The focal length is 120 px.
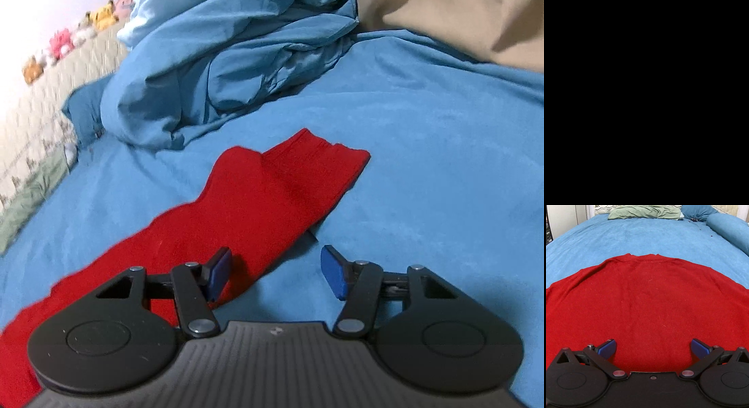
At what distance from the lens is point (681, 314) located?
0.545 feet

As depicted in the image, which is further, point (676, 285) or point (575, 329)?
point (676, 285)

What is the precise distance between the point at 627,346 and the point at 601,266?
189 millimetres

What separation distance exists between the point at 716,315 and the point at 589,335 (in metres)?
0.193

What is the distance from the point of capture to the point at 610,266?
242 millimetres

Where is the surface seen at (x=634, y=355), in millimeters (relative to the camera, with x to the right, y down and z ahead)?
(-15, 56, 128)

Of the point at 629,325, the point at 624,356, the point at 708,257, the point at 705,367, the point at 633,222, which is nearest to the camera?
the point at 705,367

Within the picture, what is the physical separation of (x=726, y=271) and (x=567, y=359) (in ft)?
1.253

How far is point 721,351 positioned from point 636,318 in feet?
0.372

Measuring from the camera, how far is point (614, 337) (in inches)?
5.54

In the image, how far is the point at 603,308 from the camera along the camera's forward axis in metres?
0.169

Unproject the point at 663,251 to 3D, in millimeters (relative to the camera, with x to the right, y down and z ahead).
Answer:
(43, -159, 308)

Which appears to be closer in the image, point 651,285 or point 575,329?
point 575,329

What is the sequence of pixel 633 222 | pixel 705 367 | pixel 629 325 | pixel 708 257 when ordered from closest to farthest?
pixel 705 367
pixel 629 325
pixel 708 257
pixel 633 222

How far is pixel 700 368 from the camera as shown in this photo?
0.061 metres

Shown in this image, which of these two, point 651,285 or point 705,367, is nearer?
point 705,367

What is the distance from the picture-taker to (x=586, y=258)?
0.929ft

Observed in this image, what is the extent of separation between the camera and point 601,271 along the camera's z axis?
9.16 inches

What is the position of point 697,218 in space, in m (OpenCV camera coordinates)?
(0.487, -0.908, 0.864)

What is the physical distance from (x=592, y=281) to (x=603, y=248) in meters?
0.175

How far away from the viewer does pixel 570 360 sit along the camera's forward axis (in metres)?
0.067

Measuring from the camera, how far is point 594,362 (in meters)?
0.070

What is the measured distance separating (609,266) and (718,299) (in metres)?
0.233
